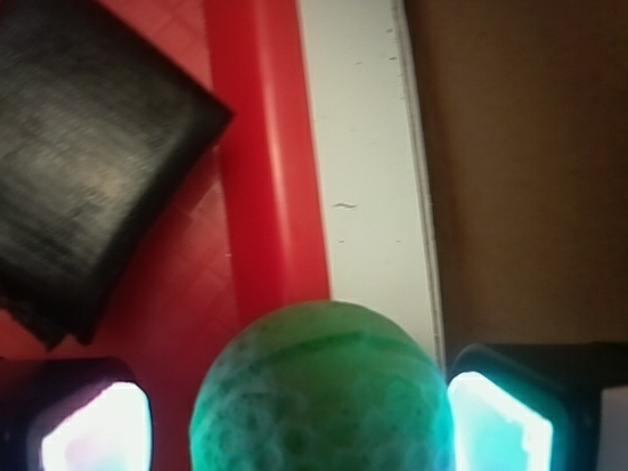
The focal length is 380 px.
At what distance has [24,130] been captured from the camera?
55 millimetres

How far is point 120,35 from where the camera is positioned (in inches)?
2.43

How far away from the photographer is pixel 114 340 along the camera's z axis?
0.08 meters

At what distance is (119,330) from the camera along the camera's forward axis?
7.7 centimetres
